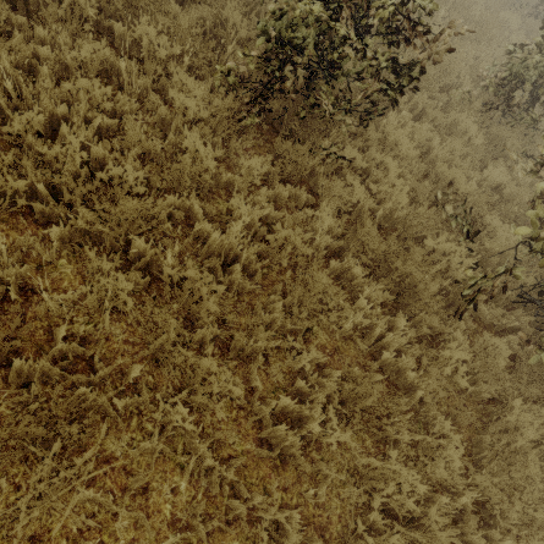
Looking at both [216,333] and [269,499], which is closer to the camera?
[269,499]

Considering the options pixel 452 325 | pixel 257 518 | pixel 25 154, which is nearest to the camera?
pixel 257 518

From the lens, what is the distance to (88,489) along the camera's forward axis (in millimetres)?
2721

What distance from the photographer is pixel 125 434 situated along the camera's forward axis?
2977 millimetres

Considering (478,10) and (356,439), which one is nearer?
(356,439)

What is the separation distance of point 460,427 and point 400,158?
13.1 feet

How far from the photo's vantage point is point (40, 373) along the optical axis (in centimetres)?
283

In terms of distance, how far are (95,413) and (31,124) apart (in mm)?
2672

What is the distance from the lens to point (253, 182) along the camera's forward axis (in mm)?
4542

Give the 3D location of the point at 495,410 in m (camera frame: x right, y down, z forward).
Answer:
(2.46, 1.53, 4.19)

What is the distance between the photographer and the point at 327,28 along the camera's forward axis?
4225mm

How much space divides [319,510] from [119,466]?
171cm

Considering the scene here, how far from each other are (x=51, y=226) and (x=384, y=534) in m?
3.91

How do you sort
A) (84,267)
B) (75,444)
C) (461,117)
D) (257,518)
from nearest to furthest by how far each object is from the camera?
(75,444) < (257,518) < (84,267) < (461,117)

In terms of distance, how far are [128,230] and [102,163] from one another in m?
0.82

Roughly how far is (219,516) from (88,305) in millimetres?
1941

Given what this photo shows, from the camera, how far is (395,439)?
12.2 ft

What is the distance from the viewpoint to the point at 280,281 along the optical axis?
4276 millimetres

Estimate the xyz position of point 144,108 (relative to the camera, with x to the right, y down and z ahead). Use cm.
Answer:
(-145, -186, 461)

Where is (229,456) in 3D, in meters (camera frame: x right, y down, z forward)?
(-0.36, 1.55, 3.19)

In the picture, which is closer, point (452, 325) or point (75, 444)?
point (75, 444)

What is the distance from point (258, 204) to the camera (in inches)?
165

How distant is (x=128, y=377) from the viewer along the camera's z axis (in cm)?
300
